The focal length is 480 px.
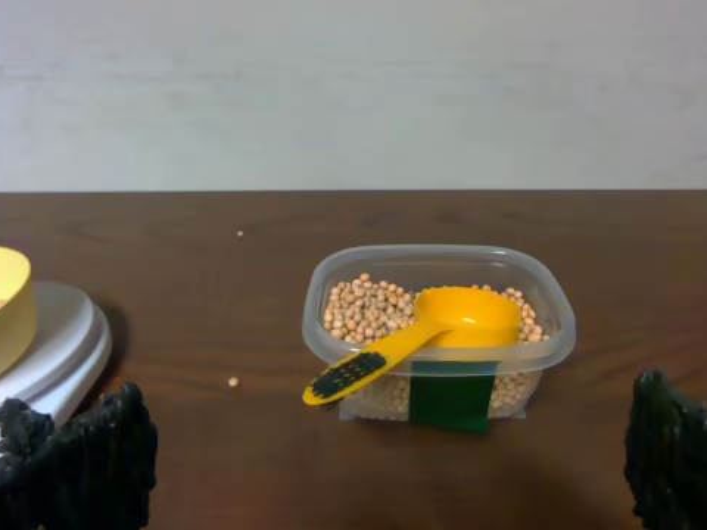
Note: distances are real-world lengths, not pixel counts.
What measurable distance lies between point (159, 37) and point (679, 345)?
1.919 ft

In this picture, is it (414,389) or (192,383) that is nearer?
(414,389)

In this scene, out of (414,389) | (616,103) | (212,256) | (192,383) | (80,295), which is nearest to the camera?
(414,389)

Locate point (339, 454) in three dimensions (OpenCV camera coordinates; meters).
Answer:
(-0.008, 0.112, 0.284)

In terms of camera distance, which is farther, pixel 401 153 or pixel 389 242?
pixel 401 153

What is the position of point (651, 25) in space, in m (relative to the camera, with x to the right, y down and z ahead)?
(0.340, -0.273, 0.520)

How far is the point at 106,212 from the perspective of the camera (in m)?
0.593

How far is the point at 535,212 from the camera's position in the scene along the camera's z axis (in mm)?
544

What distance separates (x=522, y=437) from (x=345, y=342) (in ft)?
0.413

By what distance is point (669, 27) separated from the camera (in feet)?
1.706

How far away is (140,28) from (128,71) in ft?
0.165

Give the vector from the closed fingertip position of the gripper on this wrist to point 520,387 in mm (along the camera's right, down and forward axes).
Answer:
(92, 37, 177)

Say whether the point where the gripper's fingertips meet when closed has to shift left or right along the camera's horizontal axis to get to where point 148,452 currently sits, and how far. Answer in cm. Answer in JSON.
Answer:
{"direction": "left", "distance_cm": 4.5}

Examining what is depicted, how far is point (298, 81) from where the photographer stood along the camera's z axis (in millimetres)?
555

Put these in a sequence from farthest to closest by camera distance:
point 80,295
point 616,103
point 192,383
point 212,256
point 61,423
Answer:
point 616,103 > point 212,256 > point 80,295 > point 192,383 > point 61,423

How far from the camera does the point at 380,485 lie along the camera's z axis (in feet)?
0.870

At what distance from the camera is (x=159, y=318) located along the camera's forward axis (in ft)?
1.326

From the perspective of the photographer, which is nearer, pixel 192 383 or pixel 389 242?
pixel 192 383

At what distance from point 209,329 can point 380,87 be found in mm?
341

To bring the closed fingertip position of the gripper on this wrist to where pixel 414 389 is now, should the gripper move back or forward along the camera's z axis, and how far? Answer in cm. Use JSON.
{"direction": "forward", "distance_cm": 17.5}

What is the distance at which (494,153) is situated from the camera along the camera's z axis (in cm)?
59.7

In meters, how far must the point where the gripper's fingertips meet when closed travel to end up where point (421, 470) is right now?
0.198

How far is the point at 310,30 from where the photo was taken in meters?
0.527

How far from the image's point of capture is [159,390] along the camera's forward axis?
335 mm

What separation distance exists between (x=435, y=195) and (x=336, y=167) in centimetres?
13.0

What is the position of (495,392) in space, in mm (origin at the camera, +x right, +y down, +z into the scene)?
(82, 74, 272)

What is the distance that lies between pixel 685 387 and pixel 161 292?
1.378ft
